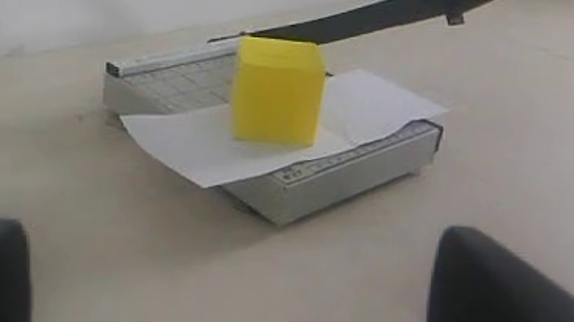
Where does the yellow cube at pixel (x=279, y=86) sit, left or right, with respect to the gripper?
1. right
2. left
1.
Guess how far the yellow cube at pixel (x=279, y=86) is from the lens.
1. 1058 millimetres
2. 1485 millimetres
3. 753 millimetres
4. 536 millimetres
4.
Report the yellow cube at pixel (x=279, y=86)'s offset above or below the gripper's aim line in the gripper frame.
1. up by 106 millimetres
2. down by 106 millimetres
2.
